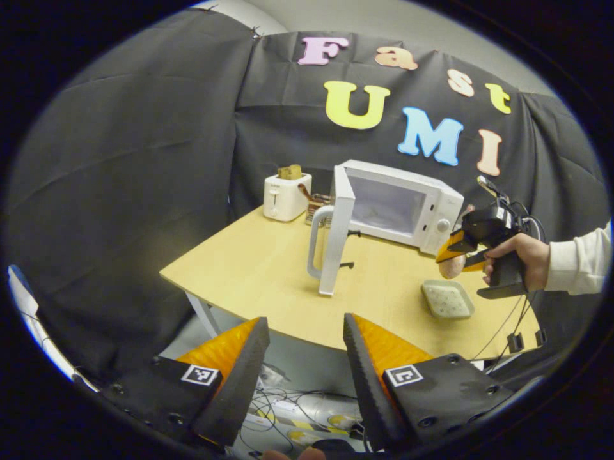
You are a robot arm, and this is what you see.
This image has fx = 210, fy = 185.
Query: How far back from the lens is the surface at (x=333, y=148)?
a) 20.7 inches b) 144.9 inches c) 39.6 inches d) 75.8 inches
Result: c) 39.6 inches
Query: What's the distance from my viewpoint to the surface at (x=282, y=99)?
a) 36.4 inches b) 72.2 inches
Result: a) 36.4 inches
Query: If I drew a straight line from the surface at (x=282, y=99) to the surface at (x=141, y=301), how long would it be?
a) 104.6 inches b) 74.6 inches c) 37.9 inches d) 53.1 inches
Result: d) 53.1 inches
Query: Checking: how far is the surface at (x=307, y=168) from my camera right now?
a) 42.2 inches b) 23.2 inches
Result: a) 42.2 inches
